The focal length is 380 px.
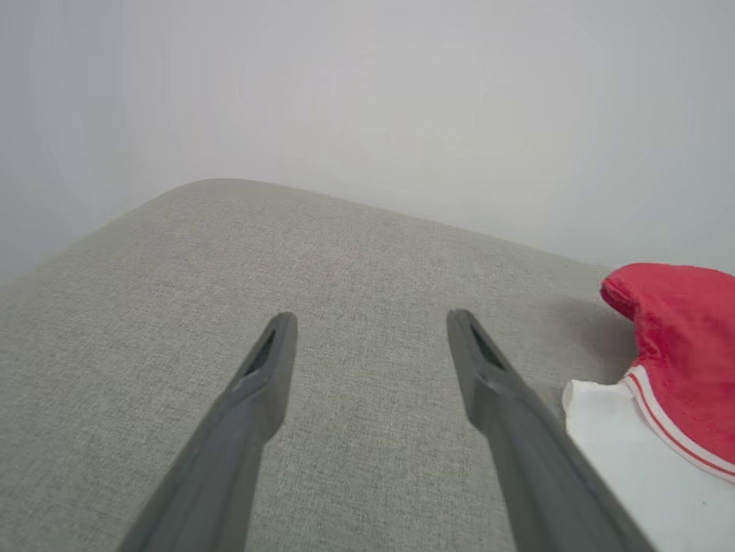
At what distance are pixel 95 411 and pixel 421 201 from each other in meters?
0.511

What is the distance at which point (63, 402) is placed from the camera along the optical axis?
204 mm

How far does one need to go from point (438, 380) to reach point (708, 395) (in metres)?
0.183

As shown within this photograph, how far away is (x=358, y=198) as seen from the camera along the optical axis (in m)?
0.623

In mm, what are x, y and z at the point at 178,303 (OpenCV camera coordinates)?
(-134, 20, 269)

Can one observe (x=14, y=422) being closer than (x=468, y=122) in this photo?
Yes

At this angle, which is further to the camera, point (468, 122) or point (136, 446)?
point (468, 122)

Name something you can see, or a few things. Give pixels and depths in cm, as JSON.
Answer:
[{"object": "garment", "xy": [728, 368], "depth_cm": 23.7}]

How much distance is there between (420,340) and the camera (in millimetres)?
272

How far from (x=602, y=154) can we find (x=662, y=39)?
15.5cm

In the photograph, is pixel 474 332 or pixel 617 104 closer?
pixel 474 332

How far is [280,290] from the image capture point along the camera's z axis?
0.294 meters

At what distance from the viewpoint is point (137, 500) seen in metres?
0.176

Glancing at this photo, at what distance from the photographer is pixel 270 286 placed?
29.7 centimetres

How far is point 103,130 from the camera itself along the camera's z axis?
24.29 inches

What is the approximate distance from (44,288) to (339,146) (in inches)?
16.55

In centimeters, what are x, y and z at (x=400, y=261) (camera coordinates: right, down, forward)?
(3.0, -1.3, 35.3)

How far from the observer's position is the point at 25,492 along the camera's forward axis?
0.171 metres
